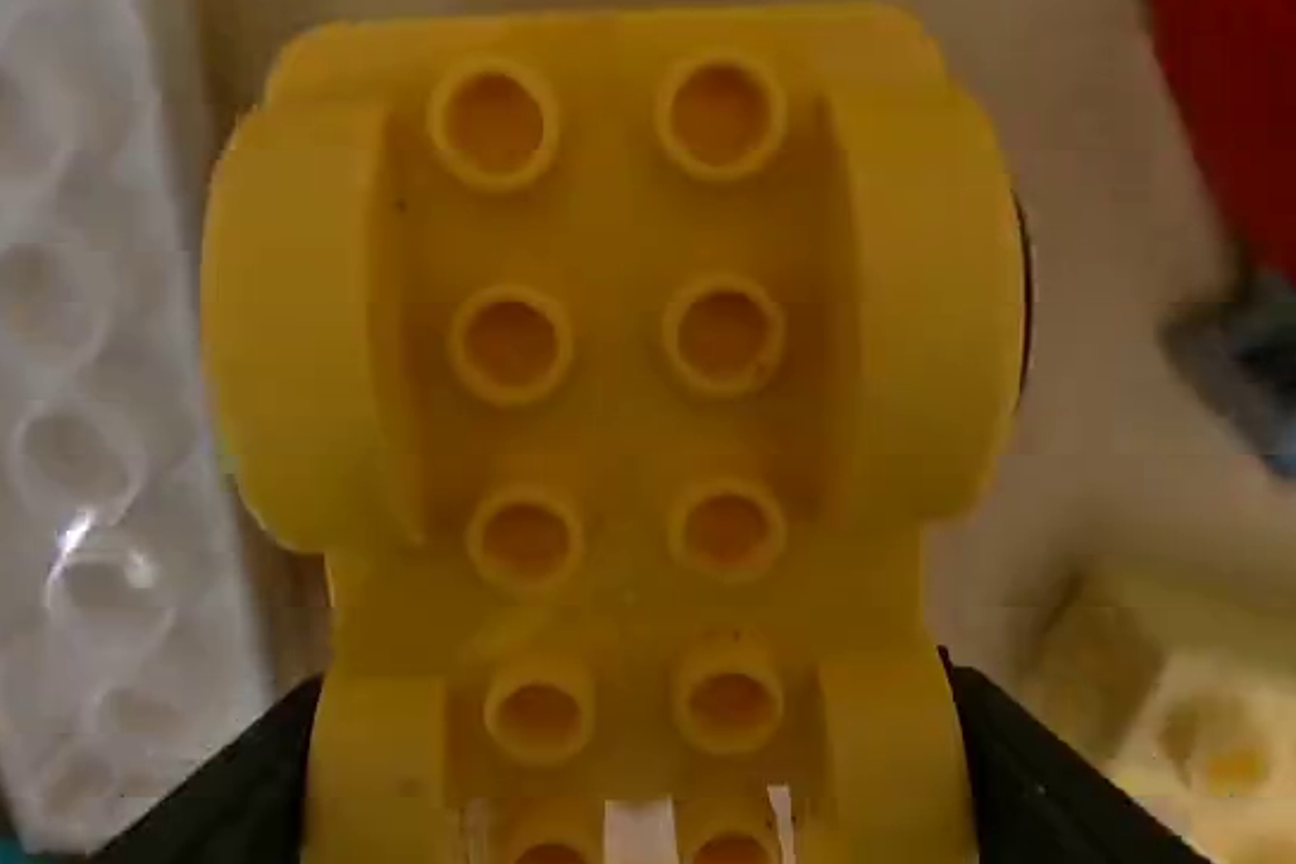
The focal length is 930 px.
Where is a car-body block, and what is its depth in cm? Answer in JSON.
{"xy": [637, 355], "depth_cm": 7.0}
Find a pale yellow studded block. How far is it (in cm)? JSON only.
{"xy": [1237, 743], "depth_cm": 9.9}
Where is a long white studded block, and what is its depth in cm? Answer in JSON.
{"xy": [75, 355], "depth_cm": 9.4}
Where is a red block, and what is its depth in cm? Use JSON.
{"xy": [1287, 79], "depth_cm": 7.8}
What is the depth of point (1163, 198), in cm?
9.9
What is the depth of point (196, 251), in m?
0.091
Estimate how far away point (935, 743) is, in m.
0.071
